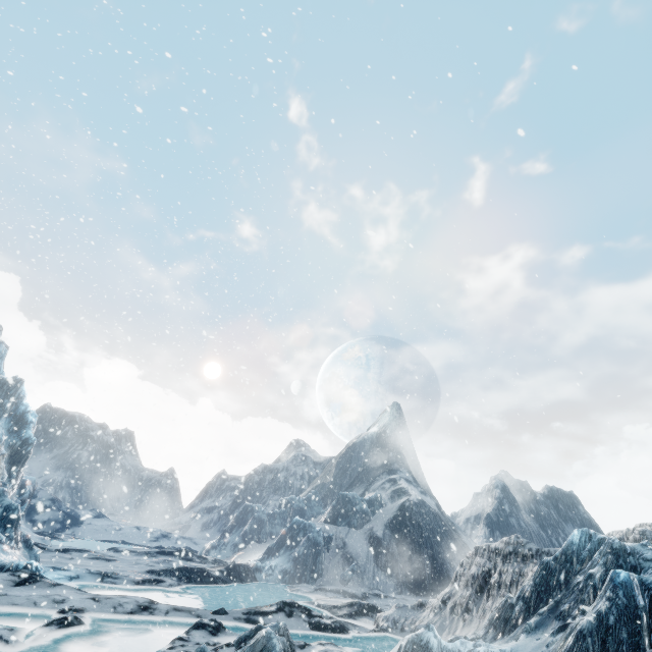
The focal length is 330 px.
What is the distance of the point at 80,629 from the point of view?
11.4 meters

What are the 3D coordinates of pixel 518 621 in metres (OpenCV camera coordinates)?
(7.23, 11.13, 12.27)

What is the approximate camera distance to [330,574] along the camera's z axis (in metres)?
34.8

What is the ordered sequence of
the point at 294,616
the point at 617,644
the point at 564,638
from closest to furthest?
the point at 617,644
the point at 564,638
the point at 294,616

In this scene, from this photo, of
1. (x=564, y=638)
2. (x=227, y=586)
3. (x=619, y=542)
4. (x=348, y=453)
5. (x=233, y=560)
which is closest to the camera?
(x=564, y=638)

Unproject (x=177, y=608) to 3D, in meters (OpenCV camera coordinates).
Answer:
(-6.85, 13.06, 15.05)

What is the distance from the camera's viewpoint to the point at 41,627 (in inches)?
424

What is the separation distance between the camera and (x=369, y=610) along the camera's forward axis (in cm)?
2064

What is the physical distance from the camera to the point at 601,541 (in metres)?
13.3

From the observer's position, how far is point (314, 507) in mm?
55594

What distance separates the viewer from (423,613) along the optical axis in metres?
18.4

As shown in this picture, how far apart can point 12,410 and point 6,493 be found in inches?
744

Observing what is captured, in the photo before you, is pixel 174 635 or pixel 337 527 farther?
pixel 337 527

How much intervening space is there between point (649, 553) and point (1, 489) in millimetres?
34511

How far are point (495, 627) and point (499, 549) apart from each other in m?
6.96

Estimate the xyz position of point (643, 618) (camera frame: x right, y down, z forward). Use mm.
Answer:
(9331, 8612, 9586)

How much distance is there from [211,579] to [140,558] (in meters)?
11.0

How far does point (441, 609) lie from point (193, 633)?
44.0ft

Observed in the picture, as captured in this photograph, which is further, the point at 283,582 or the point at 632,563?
the point at 283,582

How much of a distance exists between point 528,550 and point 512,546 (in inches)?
35.2

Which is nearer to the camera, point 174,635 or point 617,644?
point 617,644

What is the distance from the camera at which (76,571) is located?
66.2 feet

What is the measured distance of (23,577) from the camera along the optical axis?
14695 millimetres
